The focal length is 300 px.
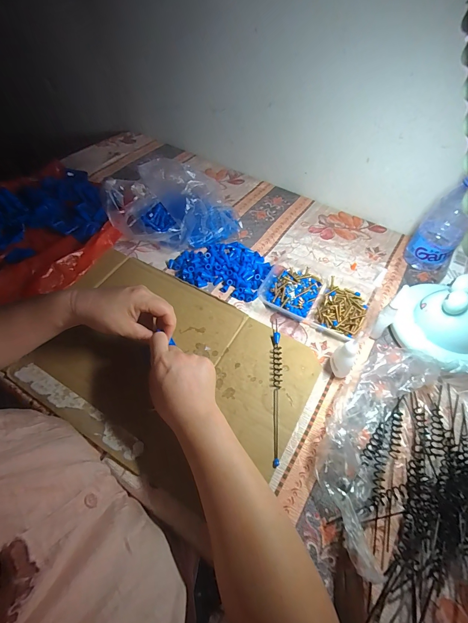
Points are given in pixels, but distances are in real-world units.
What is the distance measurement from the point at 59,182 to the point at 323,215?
1.794ft

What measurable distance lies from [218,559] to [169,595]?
0.05 m

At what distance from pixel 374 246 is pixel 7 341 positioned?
0.59 meters

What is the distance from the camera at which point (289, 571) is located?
246 millimetres

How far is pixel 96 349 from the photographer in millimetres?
428

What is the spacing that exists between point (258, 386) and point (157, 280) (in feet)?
0.80

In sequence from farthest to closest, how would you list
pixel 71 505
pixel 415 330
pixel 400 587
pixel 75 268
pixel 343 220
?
pixel 343 220 → pixel 75 268 → pixel 415 330 → pixel 400 587 → pixel 71 505

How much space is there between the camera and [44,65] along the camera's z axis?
72.5 centimetres

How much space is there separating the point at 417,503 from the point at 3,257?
68.6 centimetres

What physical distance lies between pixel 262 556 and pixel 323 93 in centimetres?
79.9

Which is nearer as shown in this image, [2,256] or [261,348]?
[261,348]

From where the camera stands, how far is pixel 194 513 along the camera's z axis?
321 millimetres

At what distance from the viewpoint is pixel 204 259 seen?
508 millimetres

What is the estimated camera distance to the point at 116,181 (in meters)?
0.48

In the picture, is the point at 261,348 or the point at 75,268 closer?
the point at 261,348

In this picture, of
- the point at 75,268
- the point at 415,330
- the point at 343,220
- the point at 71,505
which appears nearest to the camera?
the point at 71,505

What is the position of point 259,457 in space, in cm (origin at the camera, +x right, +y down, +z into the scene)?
(2.9, 17.0, 35.2)

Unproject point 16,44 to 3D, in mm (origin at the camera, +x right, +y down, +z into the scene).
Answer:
(-507, -624, 708)

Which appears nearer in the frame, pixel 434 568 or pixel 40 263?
pixel 434 568

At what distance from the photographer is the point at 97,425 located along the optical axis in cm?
37.1

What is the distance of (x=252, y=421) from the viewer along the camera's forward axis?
0.37 metres

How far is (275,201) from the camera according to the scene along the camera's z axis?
64.7cm

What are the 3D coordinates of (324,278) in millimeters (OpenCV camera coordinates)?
(150, -55, 507)
